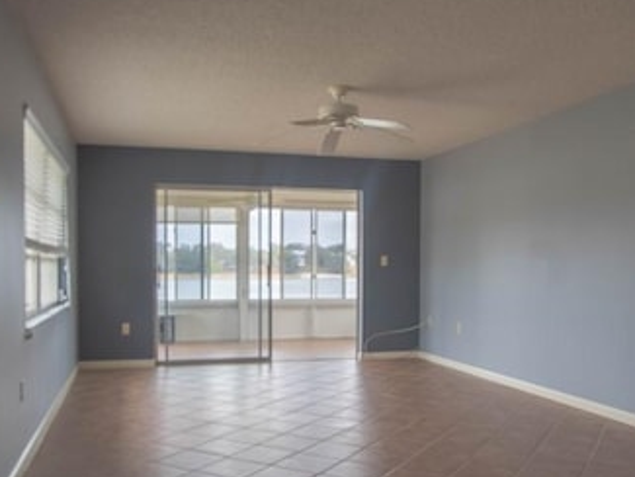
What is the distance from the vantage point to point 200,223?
8878 mm

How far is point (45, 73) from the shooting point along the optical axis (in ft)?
17.3

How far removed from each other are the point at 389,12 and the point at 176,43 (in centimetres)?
136

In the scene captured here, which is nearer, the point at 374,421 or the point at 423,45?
the point at 423,45

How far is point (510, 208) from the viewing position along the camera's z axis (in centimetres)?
680

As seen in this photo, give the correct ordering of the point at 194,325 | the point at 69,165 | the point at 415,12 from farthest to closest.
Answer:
the point at 194,325 → the point at 69,165 → the point at 415,12

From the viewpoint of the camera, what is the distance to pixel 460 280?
7948 mm

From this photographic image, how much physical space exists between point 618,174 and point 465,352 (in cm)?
311

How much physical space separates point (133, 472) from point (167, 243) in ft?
16.1

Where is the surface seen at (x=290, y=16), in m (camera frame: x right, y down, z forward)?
(-0.13, -1.13, 3.95)

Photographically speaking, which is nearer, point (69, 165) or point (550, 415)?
point (550, 415)

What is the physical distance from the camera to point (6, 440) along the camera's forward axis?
3655 mm

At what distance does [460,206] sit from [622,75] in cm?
326

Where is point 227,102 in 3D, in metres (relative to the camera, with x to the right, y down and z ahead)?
(-0.68, -1.06, 6.07)

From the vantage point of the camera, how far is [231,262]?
29.7 feet

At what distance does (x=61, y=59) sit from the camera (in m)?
4.98

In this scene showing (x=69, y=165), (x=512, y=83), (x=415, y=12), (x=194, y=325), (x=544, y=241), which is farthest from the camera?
(x=194, y=325)

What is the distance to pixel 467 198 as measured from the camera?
777cm

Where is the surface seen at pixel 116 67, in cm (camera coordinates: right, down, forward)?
(-128, -110, 512)

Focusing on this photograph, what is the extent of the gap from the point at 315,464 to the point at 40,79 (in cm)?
303

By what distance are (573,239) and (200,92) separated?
309 cm

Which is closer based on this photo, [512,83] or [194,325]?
[512,83]

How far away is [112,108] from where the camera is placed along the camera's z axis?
6473mm
